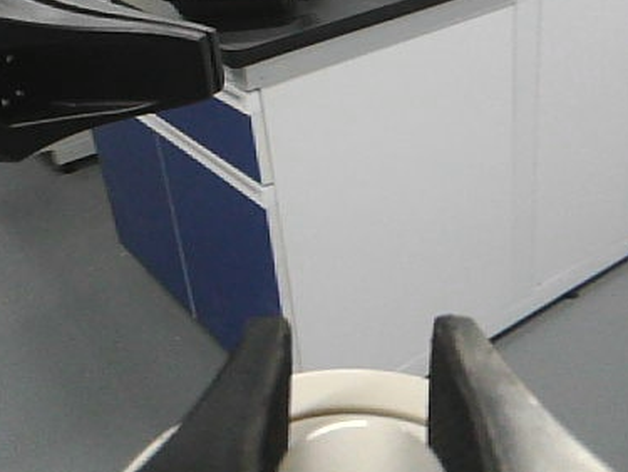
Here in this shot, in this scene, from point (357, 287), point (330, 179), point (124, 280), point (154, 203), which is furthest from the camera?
point (124, 280)

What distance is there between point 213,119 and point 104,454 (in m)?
0.66

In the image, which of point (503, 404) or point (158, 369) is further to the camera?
point (158, 369)

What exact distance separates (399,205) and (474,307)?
0.33 m

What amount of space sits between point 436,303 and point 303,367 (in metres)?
0.28

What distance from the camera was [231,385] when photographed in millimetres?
97

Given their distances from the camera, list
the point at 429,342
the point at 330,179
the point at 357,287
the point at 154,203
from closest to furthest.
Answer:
the point at 330,179 < the point at 357,287 < the point at 429,342 < the point at 154,203

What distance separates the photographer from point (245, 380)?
3.87 inches

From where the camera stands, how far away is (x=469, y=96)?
1337 mm

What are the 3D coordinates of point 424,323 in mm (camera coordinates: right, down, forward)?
(199, 158, 1493)

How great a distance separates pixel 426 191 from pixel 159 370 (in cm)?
68.1

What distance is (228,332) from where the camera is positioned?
5.230 ft

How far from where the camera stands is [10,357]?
5.898 feet

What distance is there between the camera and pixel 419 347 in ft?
4.94

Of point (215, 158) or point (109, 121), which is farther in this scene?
point (215, 158)

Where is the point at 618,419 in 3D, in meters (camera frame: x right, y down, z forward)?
(0.540, 0.324, 1.477)

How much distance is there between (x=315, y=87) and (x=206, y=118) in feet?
0.66

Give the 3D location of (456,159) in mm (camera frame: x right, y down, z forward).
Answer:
(240, -128, 1379)

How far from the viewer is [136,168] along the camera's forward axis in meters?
1.71

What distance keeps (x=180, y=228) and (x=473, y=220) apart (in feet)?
1.83

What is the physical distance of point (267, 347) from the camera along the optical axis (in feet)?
0.35

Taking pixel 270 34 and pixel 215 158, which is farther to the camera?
pixel 215 158

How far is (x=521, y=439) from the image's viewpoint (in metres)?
0.09
